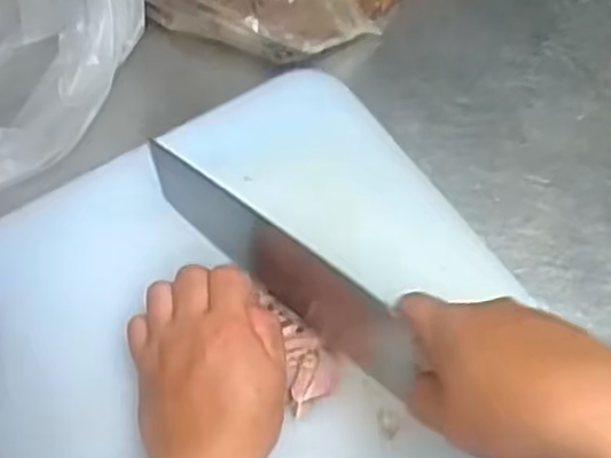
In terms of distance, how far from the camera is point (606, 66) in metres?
0.675

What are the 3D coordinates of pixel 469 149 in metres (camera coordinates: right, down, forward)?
(0.129, -0.063, 0.629)

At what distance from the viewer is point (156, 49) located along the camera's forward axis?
0.666m

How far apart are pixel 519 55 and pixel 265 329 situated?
36.0cm

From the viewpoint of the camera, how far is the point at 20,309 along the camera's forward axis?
53.8 cm

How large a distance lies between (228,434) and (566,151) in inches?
14.46

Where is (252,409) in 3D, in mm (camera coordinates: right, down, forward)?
(-29, 99, 439)

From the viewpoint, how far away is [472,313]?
366mm

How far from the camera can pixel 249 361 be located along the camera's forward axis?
0.450 meters

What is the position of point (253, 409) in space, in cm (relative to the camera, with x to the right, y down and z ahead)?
(-2.9, 9.9, 43.9)

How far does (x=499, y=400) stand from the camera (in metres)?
0.330

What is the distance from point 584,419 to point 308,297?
216 mm

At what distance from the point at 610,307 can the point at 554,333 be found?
0.813 feet

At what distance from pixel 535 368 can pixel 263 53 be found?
1.214ft

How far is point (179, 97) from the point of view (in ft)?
2.239

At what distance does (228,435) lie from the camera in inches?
16.92

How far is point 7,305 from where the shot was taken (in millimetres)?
537
